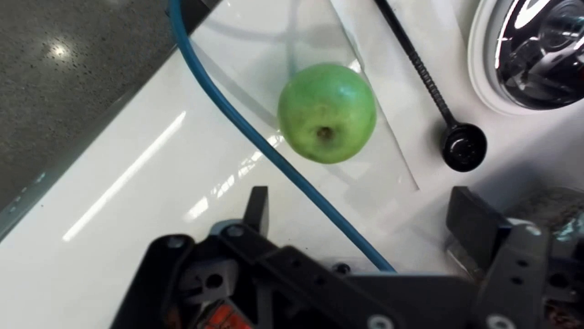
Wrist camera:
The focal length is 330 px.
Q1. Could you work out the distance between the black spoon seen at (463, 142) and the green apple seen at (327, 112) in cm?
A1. Best guess: 14.7 cm.

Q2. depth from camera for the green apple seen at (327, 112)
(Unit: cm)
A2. Depth: 21.5 cm.

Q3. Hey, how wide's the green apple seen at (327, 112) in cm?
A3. It measures about 6.8 cm.

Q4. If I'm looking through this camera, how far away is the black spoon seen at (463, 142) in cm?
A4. About 29.1 cm.

